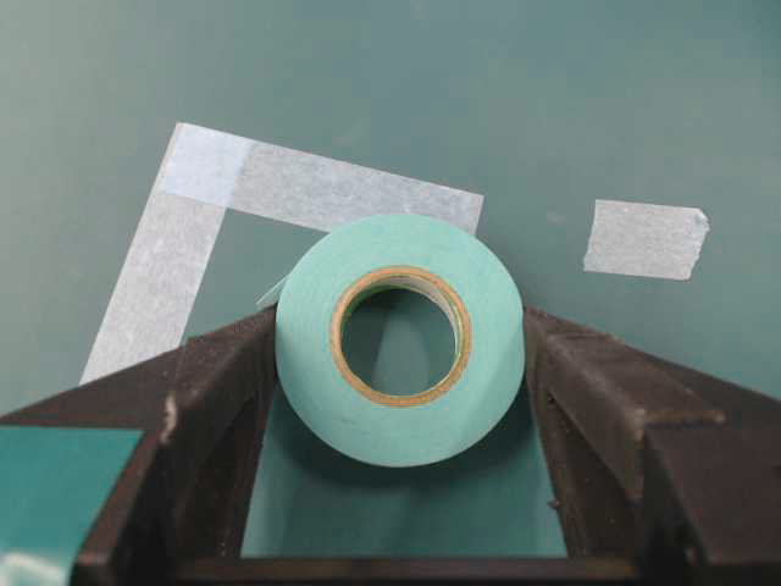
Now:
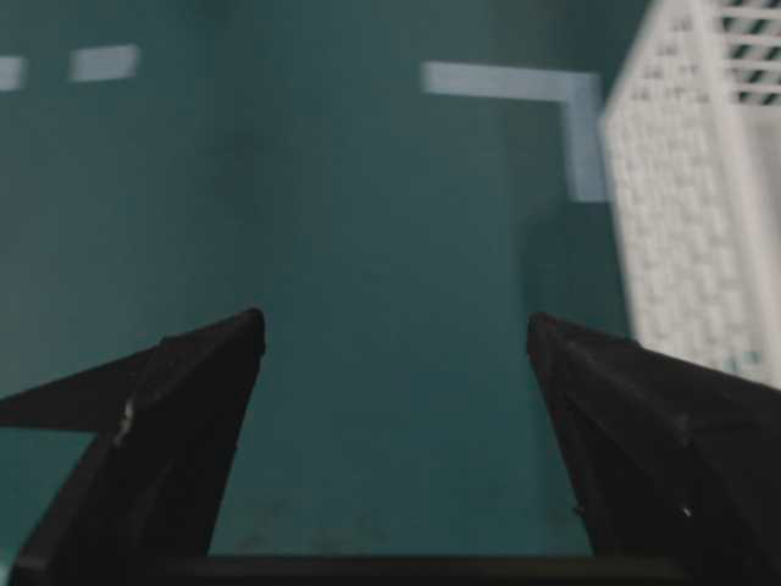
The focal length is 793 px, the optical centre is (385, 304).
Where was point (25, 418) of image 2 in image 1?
on the gripper
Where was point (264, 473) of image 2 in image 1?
out of view
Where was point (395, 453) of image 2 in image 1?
out of view
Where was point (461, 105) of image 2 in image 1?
out of view
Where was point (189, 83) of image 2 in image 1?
out of view
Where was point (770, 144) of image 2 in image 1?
out of view
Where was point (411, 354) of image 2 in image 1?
out of view
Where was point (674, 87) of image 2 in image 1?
out of view
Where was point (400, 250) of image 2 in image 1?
out of view
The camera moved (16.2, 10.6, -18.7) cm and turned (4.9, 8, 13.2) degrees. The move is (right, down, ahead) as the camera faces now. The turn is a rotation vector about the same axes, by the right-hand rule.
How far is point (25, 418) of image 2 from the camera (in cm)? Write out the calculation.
Same point in image 1: it moves with the camera, so can't triangulate
Depth ≈ 9.2 cm
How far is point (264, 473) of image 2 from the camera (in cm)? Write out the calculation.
Same point in image 1: out of view, so can't triangulate
Depth ≈ 32.5 cm
